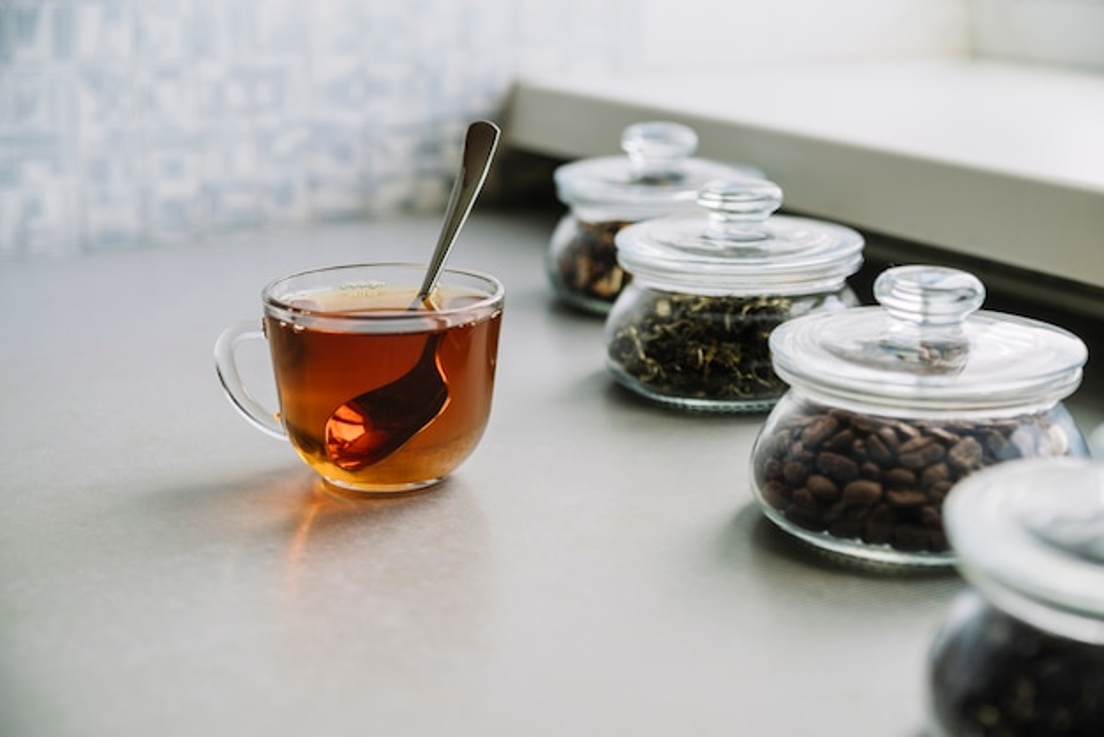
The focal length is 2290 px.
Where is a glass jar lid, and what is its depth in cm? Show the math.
Pixel: (930, 348)
Edge pixels: (771, 341), (1085, 355)
Size in pixels = sqrt((1085 - 771)^2 + (355 - 341)^2) = 314 px
Actual size: about 10.6 cm
Distance = focal length * actual size / size in pixels = 2290 * 10.6 / 314 = 77.3 cm
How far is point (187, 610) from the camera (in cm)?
73.9
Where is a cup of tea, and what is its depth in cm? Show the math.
Pixel: (374, 372)
Edge pixels: (219, 372), (494, 369)
Size in pixels = sqrt((494 - 219)^2 + (372 - 369)^2) = 275 px
Actual size: about 9.7 cm
Distance = focal length * actual size / size in pixels = 2290 * 9.7 / 275 = 80.8 cm
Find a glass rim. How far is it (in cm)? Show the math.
Pixel: (387, 314)
Edge pixels: (261, 295), (505, 291)
Size in pixels = sqrt((505 - 261)^2 + (295 - 291)^2) = 244 px
Actual size: about 8.8 cm
Distance = focal length * actual size / size in pixels = 2290 * 8.8 / 244 = 82.6 cm
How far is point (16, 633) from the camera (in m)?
0.72
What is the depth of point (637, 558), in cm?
77.7
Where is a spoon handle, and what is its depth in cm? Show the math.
Pixel: (462, 194)
Edge pixels: (424, 300), (489, 122)
Size in pixels = sqrt((489 - 424)^2 + (300 - 122)^2) = 189 px
Actual size: about 7.1 cm
Distance = focal length * actual size / size in pixels = 2290 * 7.1 / 189 = 86.0 cm
